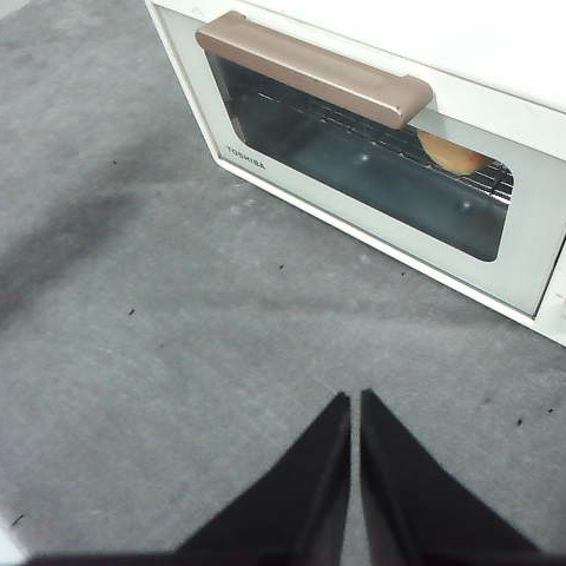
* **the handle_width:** 2.5 centimeters.
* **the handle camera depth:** 26.9 centimeters.
